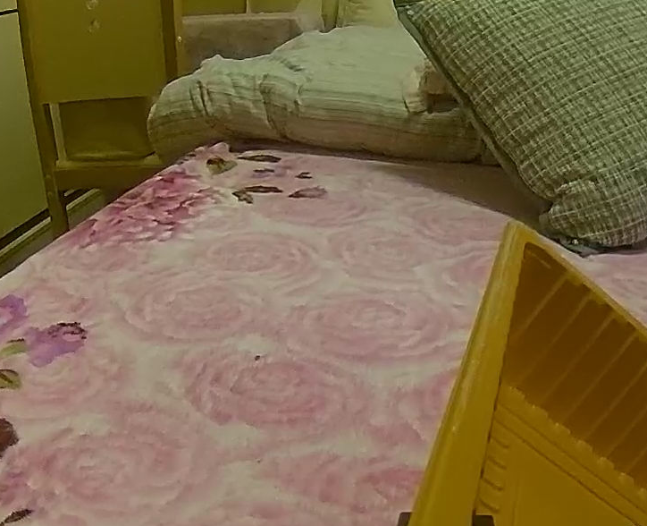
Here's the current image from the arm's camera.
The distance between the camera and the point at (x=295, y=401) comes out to 41.4 cm.
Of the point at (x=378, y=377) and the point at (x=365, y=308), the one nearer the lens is the point at (x=378, y=377).
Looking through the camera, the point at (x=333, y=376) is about 44.0 cm away.
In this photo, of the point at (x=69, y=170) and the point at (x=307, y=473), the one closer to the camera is the point at (x=307, y=473).
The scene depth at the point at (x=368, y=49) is 126.5 cm.
